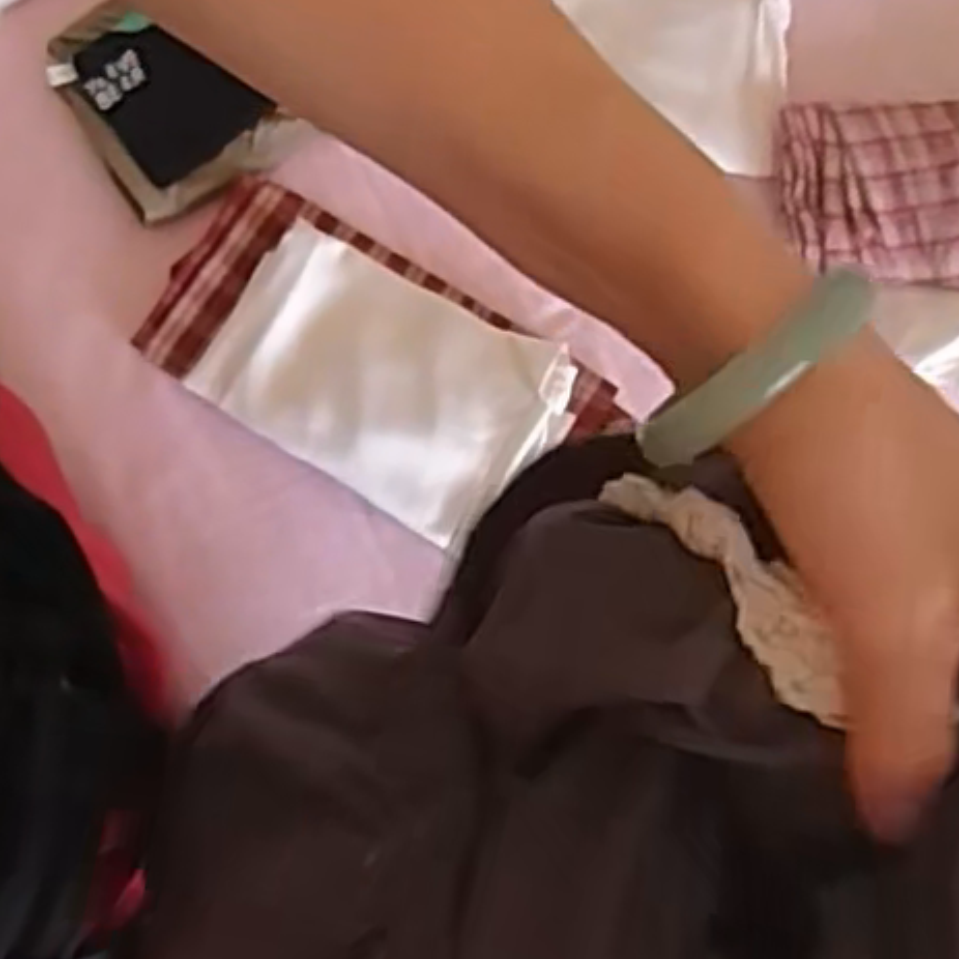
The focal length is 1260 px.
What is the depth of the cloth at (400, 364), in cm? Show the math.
Edges: (252, 270), (547, 450)
Physical span ≈ 25.2 cm
Span in pixels = √((547 − 252)² + (450 − 270)²) = 346 px
Distance = focal length × physical span / span in pixels = 1260 × 25.2 / 346 = 91.8 cm
